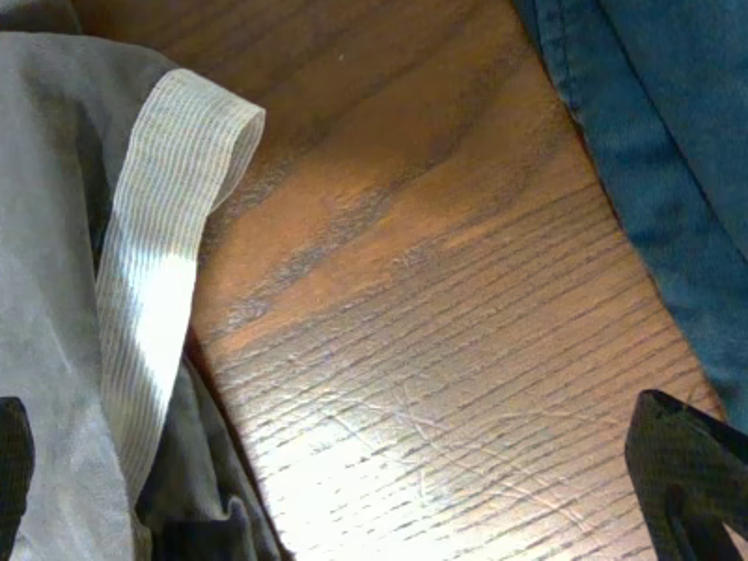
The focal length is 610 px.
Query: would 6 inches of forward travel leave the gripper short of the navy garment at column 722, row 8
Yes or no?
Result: No.
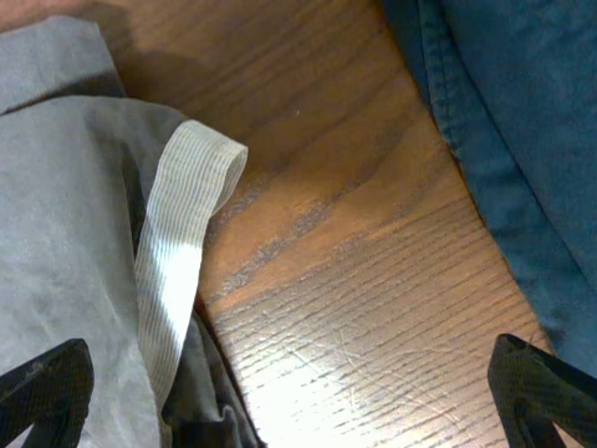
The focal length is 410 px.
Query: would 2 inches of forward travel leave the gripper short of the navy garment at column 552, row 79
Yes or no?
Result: Yes.
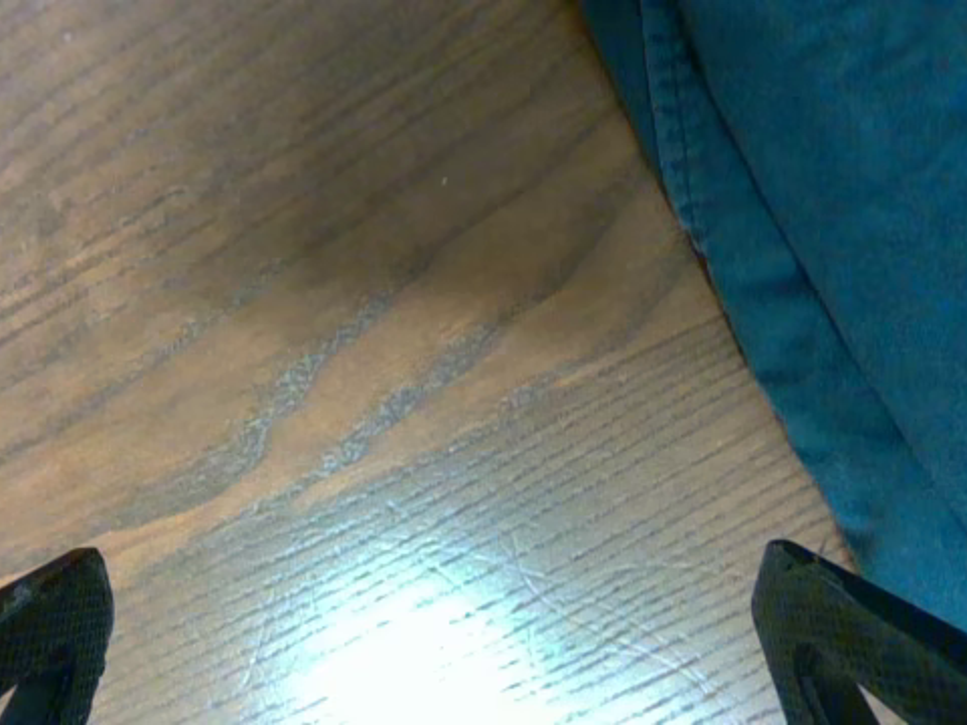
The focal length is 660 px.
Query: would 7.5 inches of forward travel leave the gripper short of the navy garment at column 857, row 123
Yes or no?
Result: No.
